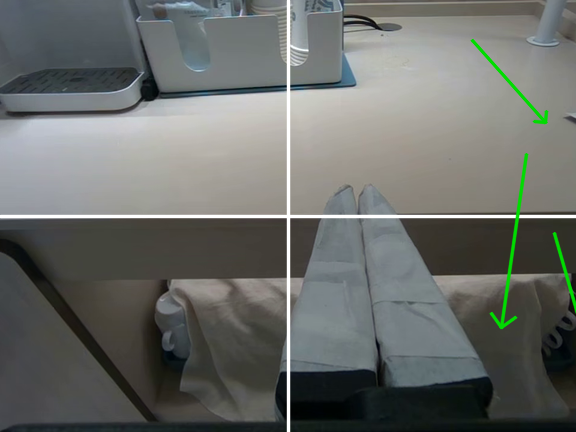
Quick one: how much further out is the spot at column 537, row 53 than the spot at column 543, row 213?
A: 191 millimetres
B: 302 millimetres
B: 302 millimetres

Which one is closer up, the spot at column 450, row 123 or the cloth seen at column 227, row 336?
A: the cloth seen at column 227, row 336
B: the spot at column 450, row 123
B: the spot at column 450, row 123

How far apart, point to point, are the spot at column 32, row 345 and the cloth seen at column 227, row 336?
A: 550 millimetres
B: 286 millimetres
B: 286 millimetres

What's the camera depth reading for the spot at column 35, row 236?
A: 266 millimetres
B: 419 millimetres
B: 419 millimetres

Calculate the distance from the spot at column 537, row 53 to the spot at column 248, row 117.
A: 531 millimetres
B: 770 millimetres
A: 531 millimetres

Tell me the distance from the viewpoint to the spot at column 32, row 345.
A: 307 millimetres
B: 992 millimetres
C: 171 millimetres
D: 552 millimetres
D: 552 millimetres

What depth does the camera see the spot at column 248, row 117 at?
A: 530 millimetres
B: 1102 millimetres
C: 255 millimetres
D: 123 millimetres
A: 530 millimetres

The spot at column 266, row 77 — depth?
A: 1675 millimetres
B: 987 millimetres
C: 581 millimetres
C: 581 millimetres

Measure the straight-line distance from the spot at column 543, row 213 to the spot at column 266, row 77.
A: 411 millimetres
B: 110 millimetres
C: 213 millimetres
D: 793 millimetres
A: 411 millimetres

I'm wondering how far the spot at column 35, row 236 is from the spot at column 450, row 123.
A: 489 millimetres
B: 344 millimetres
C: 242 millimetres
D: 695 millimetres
A: 489 millimetres

